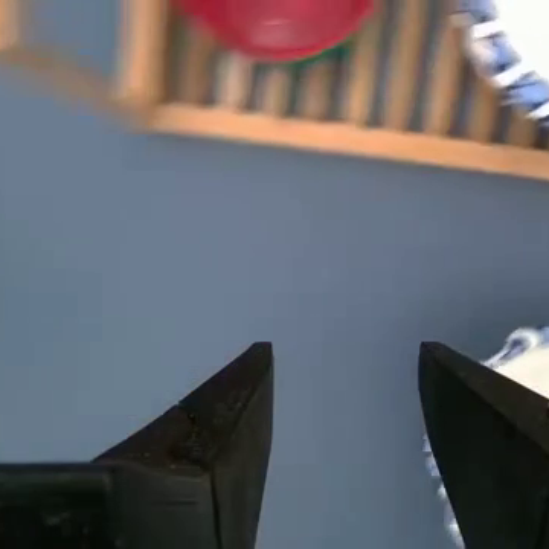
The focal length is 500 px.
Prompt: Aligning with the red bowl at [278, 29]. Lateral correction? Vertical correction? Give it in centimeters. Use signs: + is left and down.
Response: [2.5, -9.4]

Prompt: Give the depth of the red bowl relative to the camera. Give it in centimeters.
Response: 28.6

